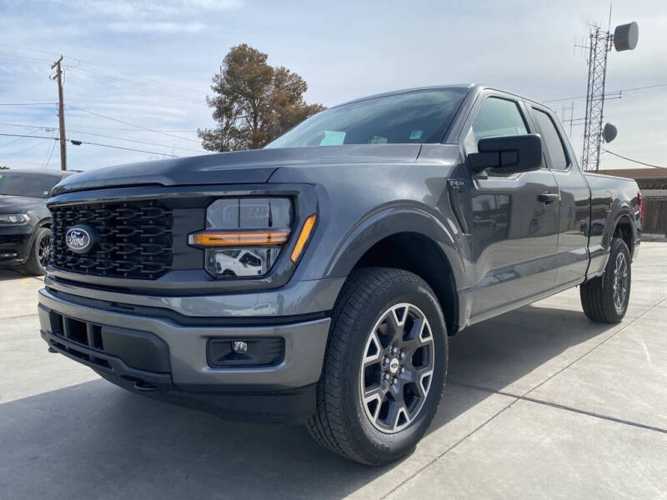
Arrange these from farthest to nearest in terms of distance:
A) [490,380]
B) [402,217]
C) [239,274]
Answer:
1. [490,380]
2. [402,217]
3. [239,274]

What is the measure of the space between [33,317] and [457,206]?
4.81 m

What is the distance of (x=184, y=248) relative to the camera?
1.97 m

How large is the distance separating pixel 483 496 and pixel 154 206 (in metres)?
1.71

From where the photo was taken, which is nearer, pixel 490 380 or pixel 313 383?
pixel 313 383

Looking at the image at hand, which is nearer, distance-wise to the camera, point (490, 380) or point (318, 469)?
point (318, 469)

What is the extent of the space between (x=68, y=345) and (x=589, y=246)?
150 inches

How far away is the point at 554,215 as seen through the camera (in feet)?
12.0

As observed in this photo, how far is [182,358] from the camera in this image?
1895 millimetres

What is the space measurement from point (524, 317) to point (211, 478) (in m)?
4.05

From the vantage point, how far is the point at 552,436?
8.54 ft

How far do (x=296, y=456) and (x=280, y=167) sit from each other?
1348mm

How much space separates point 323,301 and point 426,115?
5.30 ft

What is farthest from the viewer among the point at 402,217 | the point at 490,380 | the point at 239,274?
the point at 490,380

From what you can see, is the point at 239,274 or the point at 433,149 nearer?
the point at 239,274

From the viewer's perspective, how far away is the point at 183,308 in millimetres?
1923

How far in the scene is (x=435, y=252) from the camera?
2.62m

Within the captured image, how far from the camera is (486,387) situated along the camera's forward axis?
3.33 m

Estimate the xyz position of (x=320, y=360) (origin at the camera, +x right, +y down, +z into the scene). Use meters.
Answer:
(-0.05, 0.41, 1.96)

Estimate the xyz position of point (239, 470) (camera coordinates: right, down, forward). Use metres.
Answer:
(-0.41, 0.97, 2.33)

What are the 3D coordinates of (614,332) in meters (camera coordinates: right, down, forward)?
(2.48, 0.73, 4.68)

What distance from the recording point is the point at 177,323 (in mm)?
1916

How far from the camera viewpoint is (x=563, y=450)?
2459 millimetres
